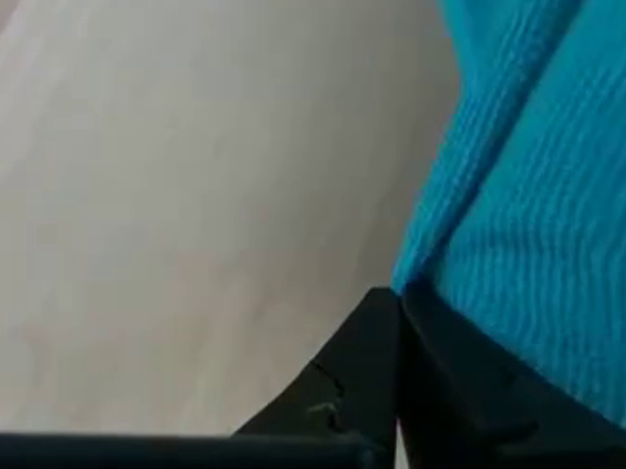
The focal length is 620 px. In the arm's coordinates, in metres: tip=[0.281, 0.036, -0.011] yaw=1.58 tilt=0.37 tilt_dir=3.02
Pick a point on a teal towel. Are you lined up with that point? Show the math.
Teal towel: pixel (454, 266)
Where the gripper would land: (392, 310)
Offset right in the picture ≈ 0.009 m
Offset up in the picture ≈ 0.008 m
Picture right, in the arm's axes = (cos(yaw), sin(yaw)) = (cos(1.58), sin(1.58)) = (-0.009, 1.000)
Picture up, in the arm's axes = (-sin(yaw), cos(yaw)) = (-1.000, -0.009)
Move = offset right × picture right + offset up × picture up = 0.009 × (-0.009, 1.000) + 0.008 × (-1.000, -0.009) = (-0.008, 0.009) m
Goal = tip + move = (0.281, 0.036) + (-0.008, 0.009) = (0.273, 0.045) m
Distance to move = √((-0.008)² + 0.009²) = 0.012 m
Lined up (within 0.02 m)? 0.012 < 0.02, so yes
